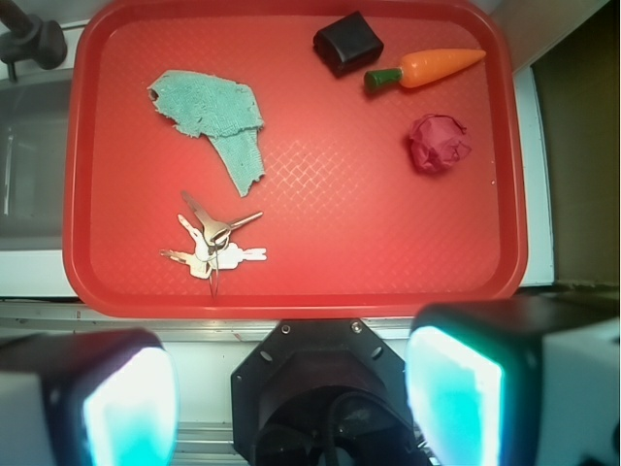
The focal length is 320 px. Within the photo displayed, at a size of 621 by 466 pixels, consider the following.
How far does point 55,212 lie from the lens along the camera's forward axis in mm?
288

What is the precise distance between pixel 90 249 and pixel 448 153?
12.84 inches

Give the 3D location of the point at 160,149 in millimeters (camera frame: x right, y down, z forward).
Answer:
(-124, -81, 291)

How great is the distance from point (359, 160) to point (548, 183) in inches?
7.73

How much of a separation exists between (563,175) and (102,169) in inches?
17.20

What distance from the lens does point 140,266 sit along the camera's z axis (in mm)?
284

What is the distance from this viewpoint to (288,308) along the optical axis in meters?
0.27

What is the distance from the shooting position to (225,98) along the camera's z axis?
0.945ft

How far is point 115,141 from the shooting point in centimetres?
29.1

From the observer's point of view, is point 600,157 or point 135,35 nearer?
point 600,157

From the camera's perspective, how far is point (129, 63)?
0.969 feet

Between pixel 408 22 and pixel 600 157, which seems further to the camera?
pixel 408 22

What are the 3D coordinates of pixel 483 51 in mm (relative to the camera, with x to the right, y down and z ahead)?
(183, -180, 292)

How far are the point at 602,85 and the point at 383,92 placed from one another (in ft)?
0.61

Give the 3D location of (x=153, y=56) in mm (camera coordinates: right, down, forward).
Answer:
(-136, -174, 296)

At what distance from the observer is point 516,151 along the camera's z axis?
0.921ft

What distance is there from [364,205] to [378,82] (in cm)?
10.8

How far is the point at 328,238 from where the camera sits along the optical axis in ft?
0.95

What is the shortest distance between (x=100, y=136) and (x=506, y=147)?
0.38 m

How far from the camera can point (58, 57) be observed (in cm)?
28.9
